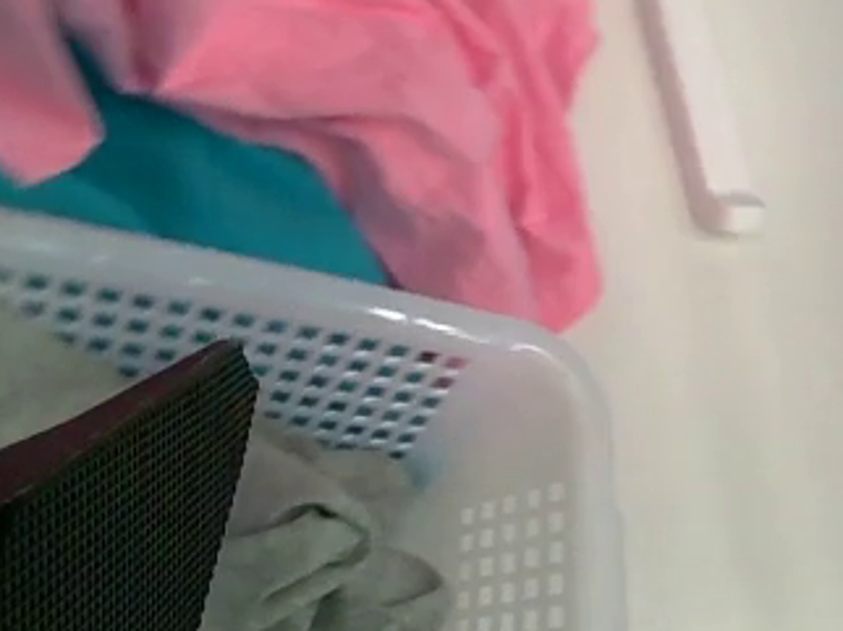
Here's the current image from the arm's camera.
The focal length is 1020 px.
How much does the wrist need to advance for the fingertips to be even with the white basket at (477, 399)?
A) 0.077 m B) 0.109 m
B)
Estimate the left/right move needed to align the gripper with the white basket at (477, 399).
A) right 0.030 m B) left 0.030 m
B)
